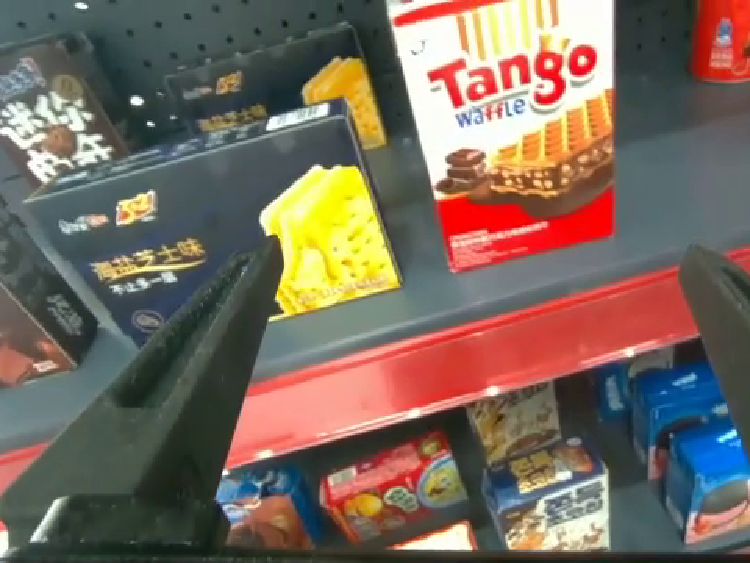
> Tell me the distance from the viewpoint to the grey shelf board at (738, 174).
0.335 m
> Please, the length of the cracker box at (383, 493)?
0.151 m
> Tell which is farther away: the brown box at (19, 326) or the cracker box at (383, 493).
the cracker box
